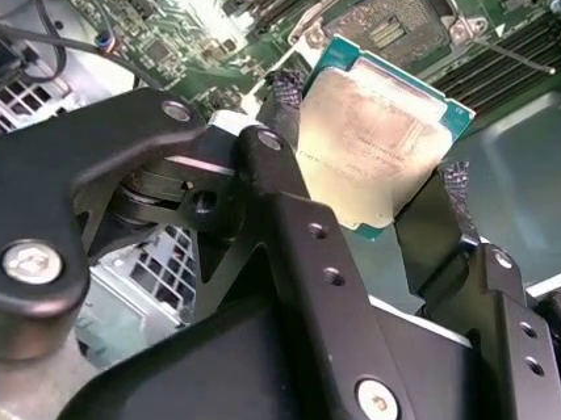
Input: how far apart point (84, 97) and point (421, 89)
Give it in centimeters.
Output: approx 28.9 centimetres
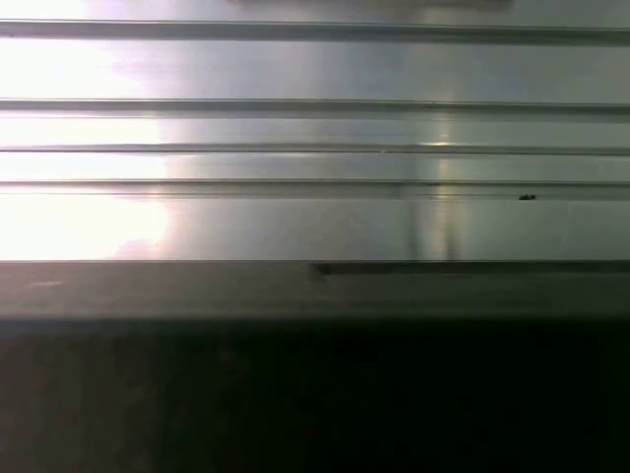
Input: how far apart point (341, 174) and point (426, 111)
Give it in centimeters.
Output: approx 5.4 centimetres
